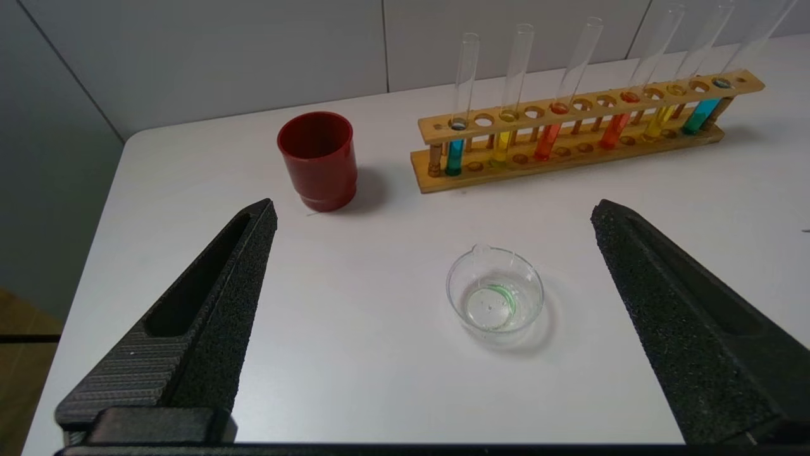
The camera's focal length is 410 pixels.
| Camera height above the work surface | 372mm |
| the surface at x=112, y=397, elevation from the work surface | 306mm |
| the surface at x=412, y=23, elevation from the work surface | 90mm |
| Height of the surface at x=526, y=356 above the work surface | 0mm |
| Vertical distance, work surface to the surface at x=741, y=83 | 84mm |
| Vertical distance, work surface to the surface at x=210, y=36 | 110mm |
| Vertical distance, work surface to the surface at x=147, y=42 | 113mm |
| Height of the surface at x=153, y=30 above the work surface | 127mm |
